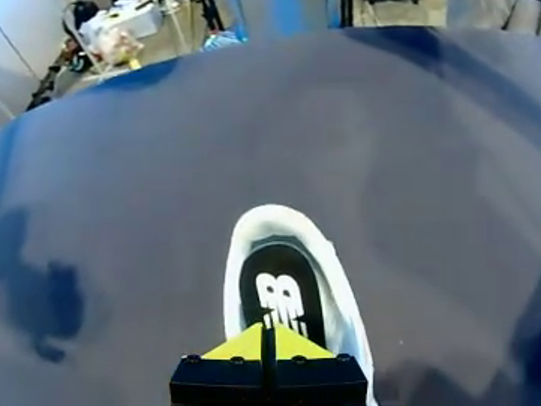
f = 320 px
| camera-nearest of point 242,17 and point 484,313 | point 484,313 |
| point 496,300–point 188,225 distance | 13.3 inches |
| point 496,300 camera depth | 9.7 inches |
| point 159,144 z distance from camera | 16.0 inches |
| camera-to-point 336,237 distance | 12.1 inches |
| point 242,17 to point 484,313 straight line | 34.1 inches |
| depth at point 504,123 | 13.1 inches |
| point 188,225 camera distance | 13.5 inches |
